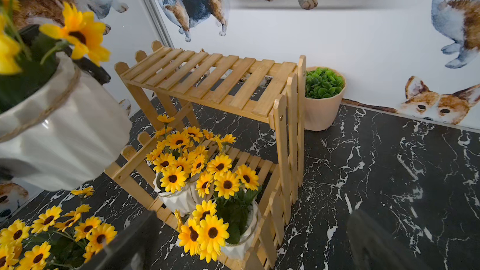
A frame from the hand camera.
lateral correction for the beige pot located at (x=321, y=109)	right
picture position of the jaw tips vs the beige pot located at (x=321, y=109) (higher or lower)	lower
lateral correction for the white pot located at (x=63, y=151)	left
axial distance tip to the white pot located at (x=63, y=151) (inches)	2.3
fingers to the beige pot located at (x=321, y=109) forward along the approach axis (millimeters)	353
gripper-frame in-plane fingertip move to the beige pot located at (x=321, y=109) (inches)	6.2 right / 4.8 down
